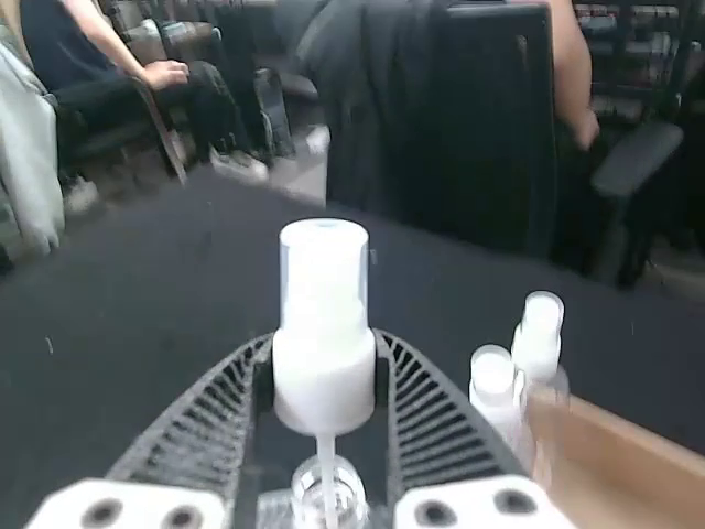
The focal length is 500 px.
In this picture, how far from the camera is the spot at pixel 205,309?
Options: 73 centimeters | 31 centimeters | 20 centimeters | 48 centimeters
48 centimeters
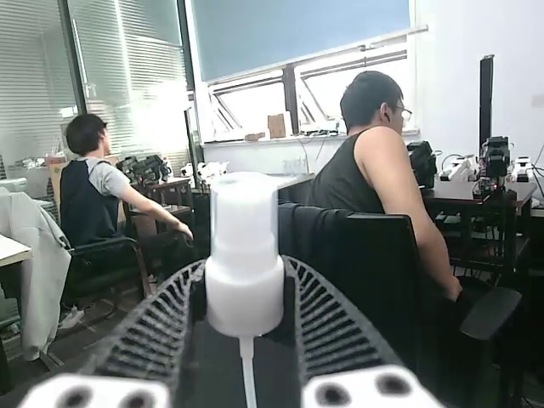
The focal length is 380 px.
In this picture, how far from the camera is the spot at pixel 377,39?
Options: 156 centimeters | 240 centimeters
240 centimeters
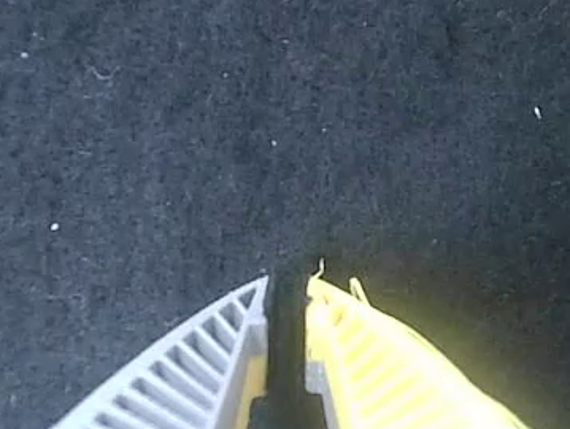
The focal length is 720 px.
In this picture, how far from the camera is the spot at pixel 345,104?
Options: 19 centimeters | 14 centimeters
14 centimeters
